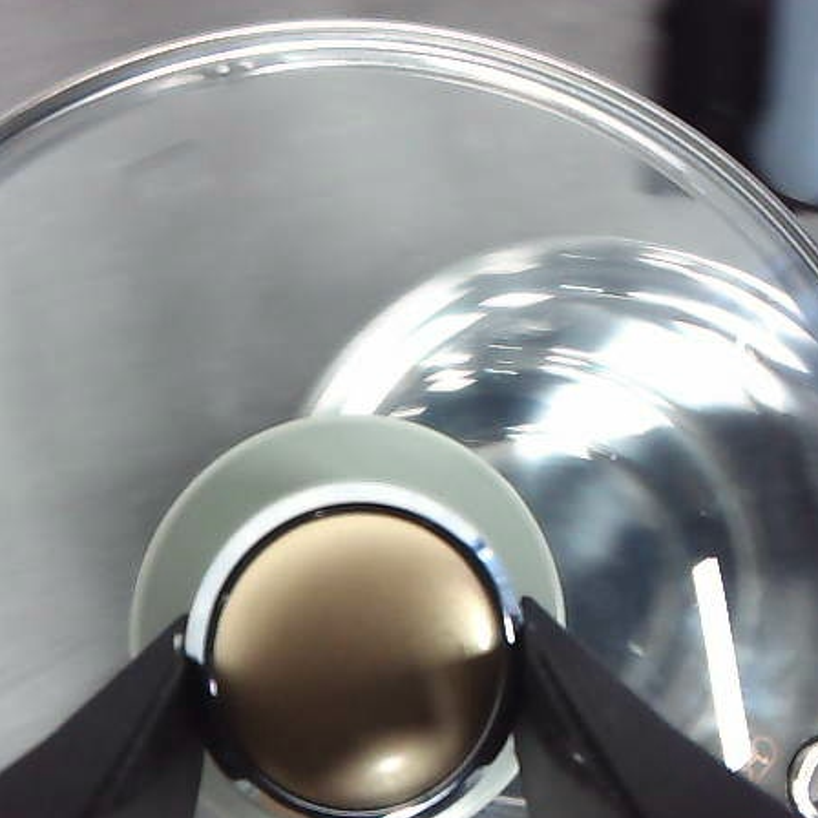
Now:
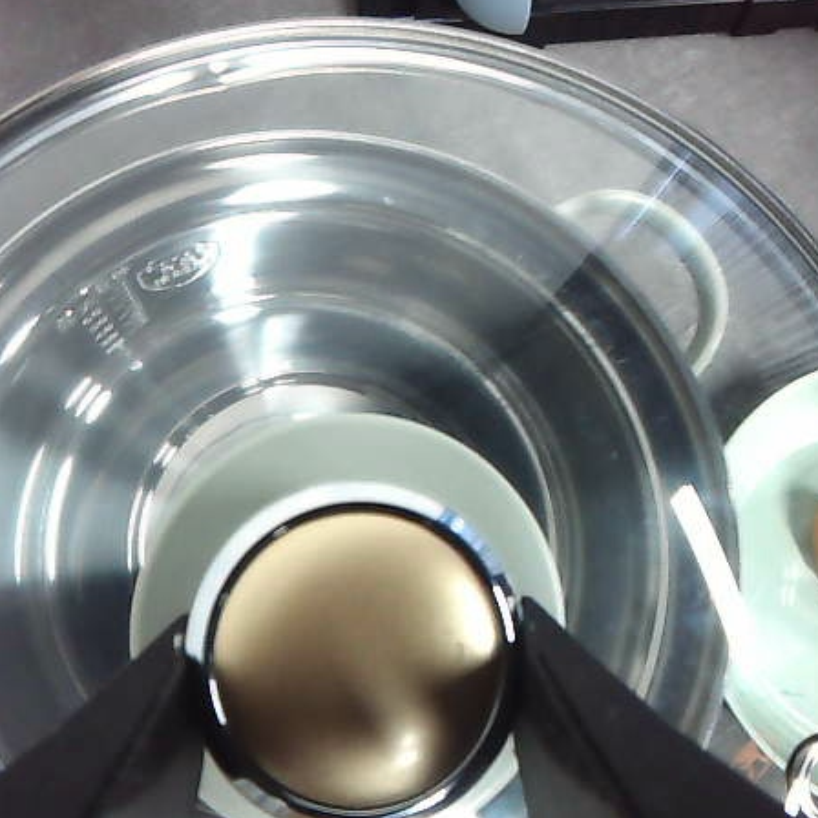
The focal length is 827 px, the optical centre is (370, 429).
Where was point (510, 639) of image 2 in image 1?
on the gripper
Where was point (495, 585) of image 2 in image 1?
moved
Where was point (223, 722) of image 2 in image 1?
moved
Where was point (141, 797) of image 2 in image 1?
on the gripper
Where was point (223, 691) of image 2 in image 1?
moved
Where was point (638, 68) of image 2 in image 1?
out of view
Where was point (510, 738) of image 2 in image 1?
on the gripper
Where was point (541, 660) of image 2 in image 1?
on the gripper
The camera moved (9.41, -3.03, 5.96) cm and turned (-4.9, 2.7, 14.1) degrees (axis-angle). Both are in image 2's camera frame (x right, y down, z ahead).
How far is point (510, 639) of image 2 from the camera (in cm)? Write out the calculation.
Match in image 1: it moves with the camera, so can't triangulate
Estimated depth ≈ 11.1 cm
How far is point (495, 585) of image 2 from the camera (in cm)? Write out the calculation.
Match in image 1: it moved, so can't triangulate
Estimated depth ≈ 11.2 cm
